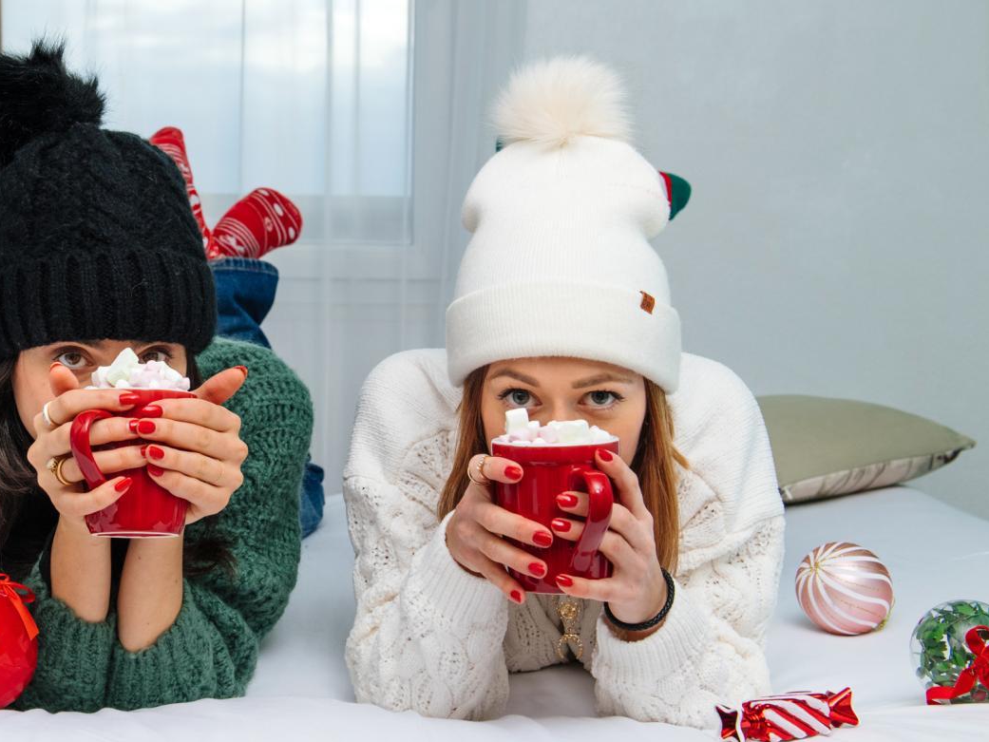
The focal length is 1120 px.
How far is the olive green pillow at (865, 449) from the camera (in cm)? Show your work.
Opposite edges: (777, 477), (974, 441)
Physical size ≈ 37.0 cm
Apparent size = √((974 − 777)² + (477 − 441)²) = 200 px
Distance from the camera = focal length × physical size / apparent size = 1120 × 37.0 / 200 = 207.2 cm
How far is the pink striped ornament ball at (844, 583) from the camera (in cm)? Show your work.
Opposite edges: (794, 588), (893, 588)
Physical size ≈ 11.9 cm
Apparent size = 893 − 794 = 99 px
Distance from the camera = focal length × physical size / apparent size = 1120 × 11.9 / 99 = 134.6 cm
